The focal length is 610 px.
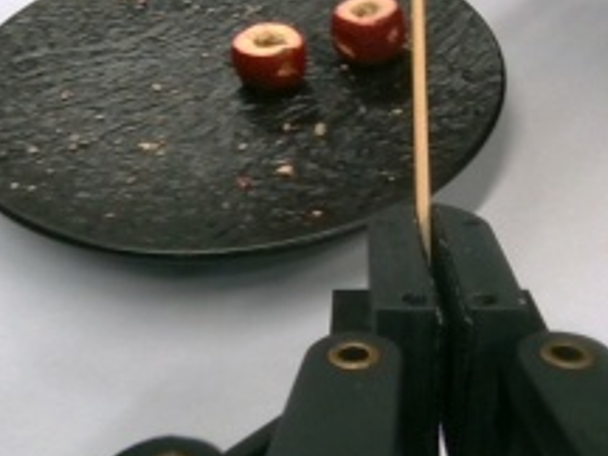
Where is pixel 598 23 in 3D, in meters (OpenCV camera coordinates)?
(0.147, -0.102, 0.292)

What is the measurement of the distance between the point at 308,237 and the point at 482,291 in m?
0.104

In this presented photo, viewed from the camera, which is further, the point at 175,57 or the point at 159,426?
the point at 175,57

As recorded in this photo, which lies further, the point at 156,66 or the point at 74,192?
the point at 156,66

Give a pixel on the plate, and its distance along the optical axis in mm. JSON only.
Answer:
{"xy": [114, 150], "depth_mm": 224}

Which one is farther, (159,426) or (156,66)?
(156,66)

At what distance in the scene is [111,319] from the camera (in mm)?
190

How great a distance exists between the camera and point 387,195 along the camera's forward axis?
0.624 feet

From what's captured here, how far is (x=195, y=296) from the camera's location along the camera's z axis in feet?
0.636

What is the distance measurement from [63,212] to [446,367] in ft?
0.476

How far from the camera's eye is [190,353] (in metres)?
0.181

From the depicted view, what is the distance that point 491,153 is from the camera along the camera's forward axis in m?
0.232

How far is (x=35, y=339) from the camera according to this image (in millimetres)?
187

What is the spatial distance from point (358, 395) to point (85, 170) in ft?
0.570

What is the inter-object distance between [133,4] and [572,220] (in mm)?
217

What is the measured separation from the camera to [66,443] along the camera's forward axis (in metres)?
0.165

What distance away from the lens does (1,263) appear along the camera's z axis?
20.9 centimetres

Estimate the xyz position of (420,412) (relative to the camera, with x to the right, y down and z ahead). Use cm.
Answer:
(1.5, 2.4, 7.7)

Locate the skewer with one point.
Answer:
(418, 54)
